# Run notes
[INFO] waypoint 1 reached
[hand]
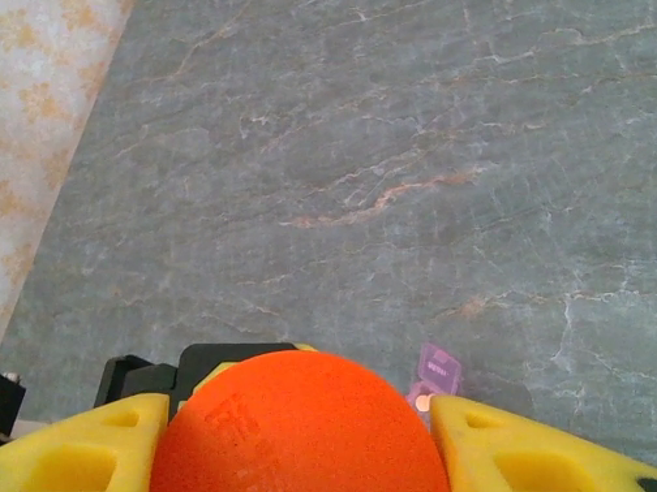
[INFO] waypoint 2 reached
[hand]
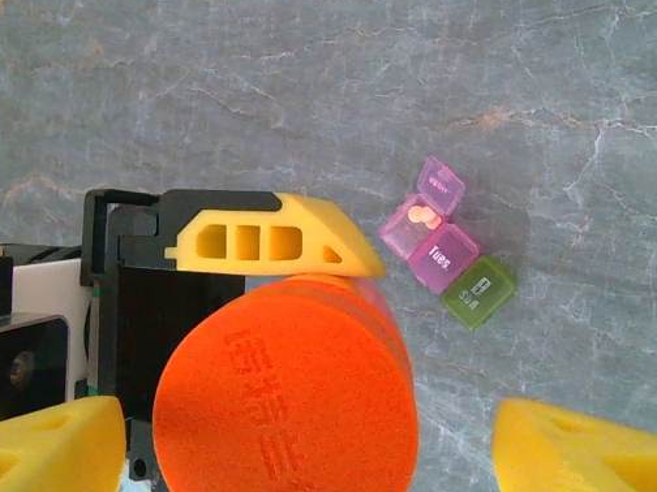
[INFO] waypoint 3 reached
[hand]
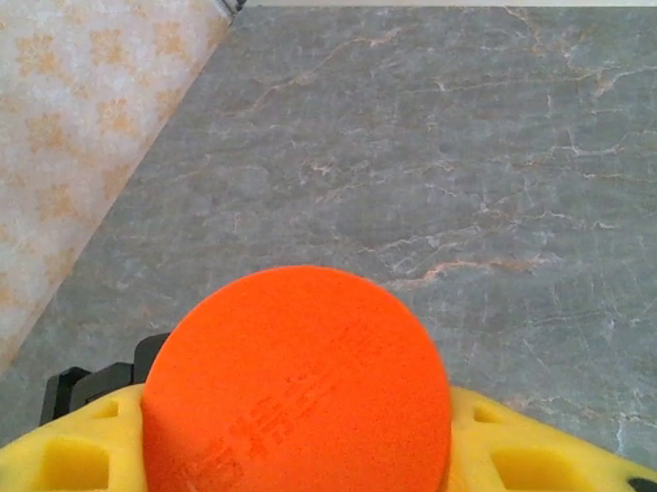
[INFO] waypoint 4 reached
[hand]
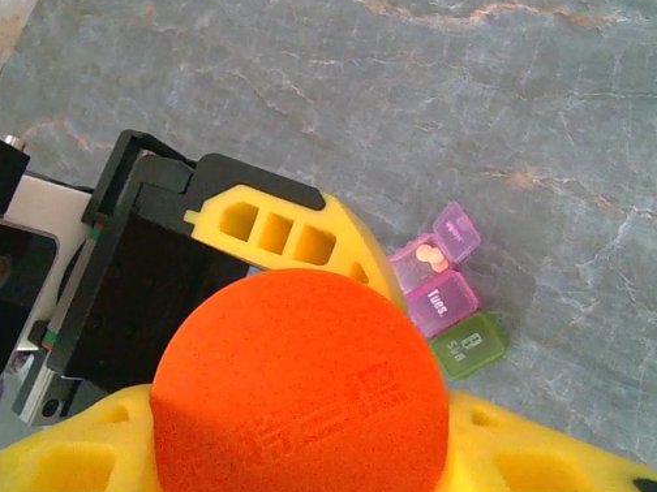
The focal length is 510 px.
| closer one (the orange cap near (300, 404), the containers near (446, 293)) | the orange cap |
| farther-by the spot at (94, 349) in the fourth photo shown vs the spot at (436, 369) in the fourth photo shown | 2.5 inches |
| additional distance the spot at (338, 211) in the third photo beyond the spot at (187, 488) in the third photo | 16.0 inches |
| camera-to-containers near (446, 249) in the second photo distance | 12.5 inches |
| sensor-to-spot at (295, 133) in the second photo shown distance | 15.1 inches |
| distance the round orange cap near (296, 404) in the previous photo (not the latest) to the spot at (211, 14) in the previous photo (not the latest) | 32.0 inches |
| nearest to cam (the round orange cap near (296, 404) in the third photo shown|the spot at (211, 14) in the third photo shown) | the round orange cap near (296, 404) in the third photo shown |
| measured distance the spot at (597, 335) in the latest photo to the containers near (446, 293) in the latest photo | 3.4 inches |
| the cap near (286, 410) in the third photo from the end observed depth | 3.6 inches |
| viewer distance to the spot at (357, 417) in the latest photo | 3.2 inches |
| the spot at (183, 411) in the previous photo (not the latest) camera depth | 3.1 inches |
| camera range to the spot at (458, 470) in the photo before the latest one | 2.7 inches |
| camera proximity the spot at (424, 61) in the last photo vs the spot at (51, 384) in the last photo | the spot at (51, 384) in the last photo |
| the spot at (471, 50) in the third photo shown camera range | 19.3 inches |
